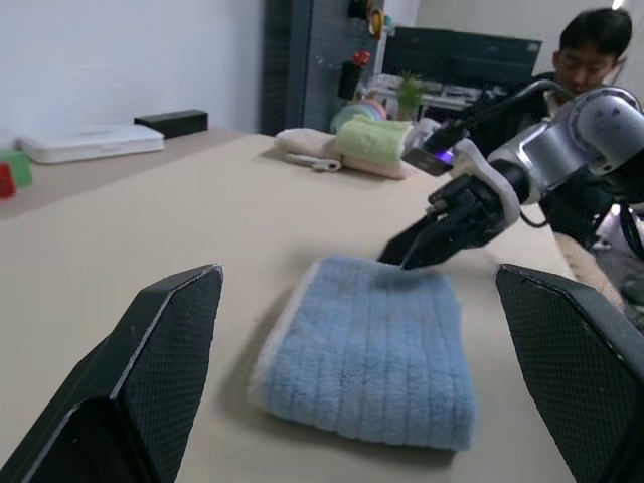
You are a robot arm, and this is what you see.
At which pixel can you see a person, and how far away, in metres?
(594, 41), 1.008 meters

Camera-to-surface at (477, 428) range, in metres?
0.234 meters

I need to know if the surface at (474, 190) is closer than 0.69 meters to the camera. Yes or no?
yes

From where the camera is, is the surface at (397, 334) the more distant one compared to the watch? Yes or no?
not in this picture

